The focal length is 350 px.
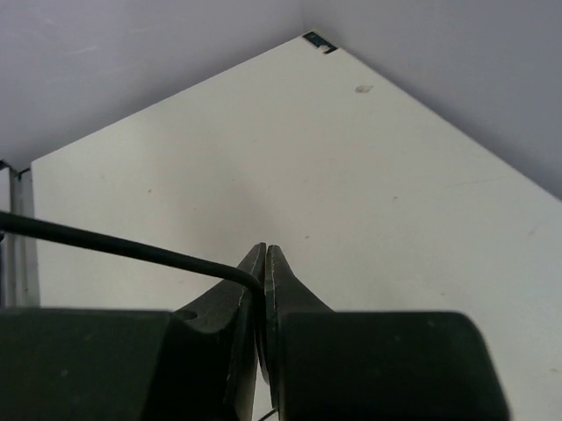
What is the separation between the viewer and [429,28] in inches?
20.71

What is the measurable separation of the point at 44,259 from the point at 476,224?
2.160 ft

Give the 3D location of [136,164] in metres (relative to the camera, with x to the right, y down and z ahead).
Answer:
(-0.275, -0.097, 0.650)

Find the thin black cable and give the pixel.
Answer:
[105,245]

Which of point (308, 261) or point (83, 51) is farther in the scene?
point (83, 51)

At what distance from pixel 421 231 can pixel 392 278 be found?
8.0cm

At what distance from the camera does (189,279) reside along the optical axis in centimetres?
48.6

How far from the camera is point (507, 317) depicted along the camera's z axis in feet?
1.25

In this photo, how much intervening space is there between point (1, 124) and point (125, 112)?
0.23m

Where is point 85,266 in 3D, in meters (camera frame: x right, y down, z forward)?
(-0.306, 0.079, 0.533)

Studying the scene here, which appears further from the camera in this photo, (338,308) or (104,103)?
(104,103)

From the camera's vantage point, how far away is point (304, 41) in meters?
0.79

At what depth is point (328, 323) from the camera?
3.3 centimetres

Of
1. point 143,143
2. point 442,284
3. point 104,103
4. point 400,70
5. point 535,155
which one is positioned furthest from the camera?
point 104,103

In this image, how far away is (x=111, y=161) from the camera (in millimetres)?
670

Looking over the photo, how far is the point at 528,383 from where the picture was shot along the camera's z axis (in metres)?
0.34

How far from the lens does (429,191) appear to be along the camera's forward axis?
0.49 meters

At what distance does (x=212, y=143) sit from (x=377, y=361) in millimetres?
647
